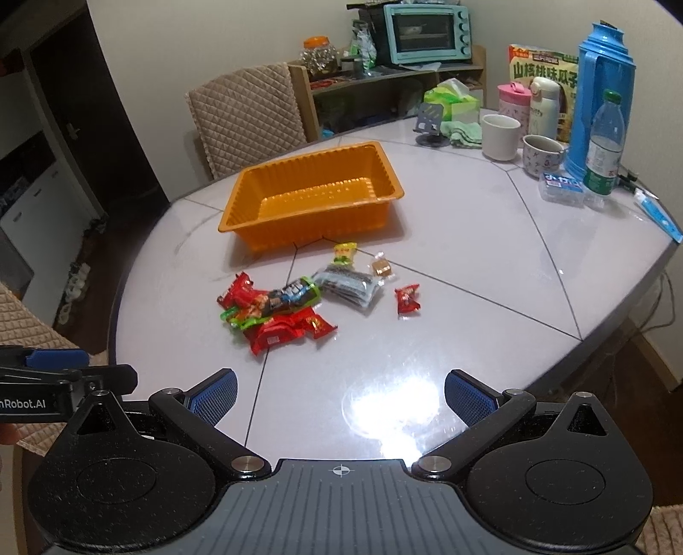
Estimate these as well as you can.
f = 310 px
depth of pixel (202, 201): 67.4 centimeters.
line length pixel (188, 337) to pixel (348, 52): 151.7 centimeters.
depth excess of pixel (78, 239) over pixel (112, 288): 35.1 centimeters.
